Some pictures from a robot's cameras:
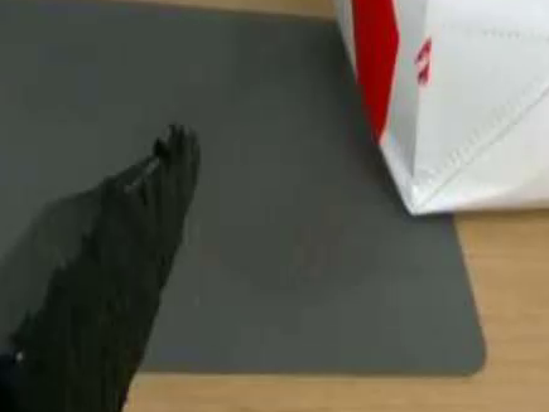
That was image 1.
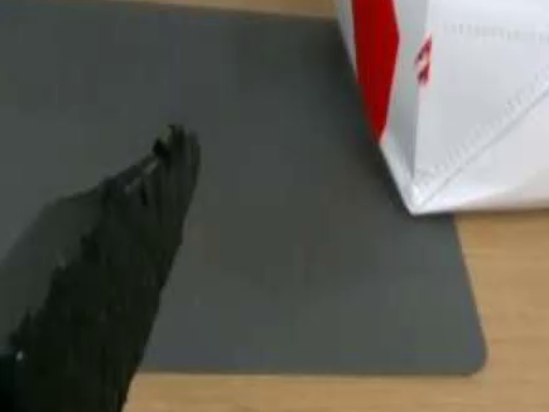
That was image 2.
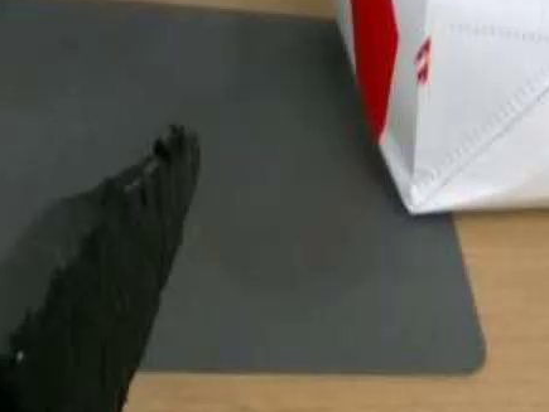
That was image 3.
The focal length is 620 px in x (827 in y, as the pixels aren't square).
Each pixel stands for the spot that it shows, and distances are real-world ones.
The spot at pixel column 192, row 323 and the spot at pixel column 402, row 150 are 15.3 centimetres apart.
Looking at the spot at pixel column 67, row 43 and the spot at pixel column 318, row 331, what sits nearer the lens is the spot at pixel column 318, row 331.
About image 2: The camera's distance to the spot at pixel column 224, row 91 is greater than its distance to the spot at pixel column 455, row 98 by 15.7 centimetres.
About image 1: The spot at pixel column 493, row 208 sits 39.8 centimetres from the camera.
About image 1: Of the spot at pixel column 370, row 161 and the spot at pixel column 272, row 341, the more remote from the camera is the spot at pixel column 370, row 161.
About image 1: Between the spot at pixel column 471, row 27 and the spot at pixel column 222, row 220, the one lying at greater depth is the spot at pixel column 222, row 220.
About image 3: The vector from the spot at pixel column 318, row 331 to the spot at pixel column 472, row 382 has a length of 8.7 centimetres.
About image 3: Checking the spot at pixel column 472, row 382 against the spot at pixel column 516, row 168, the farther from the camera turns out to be the spot at pixel column 516, row 168.
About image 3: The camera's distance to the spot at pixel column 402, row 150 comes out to 39.2 centimetres.
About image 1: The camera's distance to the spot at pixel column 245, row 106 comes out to 51.0 centimetres.
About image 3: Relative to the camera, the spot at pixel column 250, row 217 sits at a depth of 41.0 centimetres.
